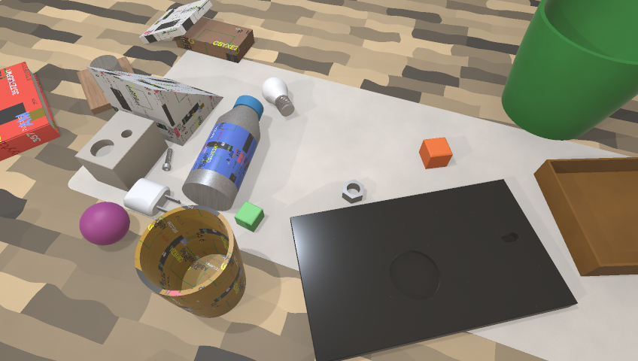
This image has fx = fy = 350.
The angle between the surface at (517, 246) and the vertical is 90 degrees.
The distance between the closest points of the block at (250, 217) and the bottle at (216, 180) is 0.3 inches.
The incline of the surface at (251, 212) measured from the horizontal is 0 degrees.
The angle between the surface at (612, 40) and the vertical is 5 degrees.
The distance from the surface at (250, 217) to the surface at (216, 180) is 1.7 inches.
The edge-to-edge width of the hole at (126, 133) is 0.4 inches.
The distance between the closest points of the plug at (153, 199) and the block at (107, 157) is 0.3 inches.
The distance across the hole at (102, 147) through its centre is 0.8 inches.
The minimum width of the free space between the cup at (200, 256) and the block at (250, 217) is 1.1 inches.
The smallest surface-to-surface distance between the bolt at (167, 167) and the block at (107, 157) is 0.2 inches.
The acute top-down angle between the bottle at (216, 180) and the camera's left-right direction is 77 degrees.
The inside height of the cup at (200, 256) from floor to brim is 2.8 inches.
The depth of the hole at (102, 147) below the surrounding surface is 0.3 inches.
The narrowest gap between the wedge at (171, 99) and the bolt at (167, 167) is 0.4 inches.
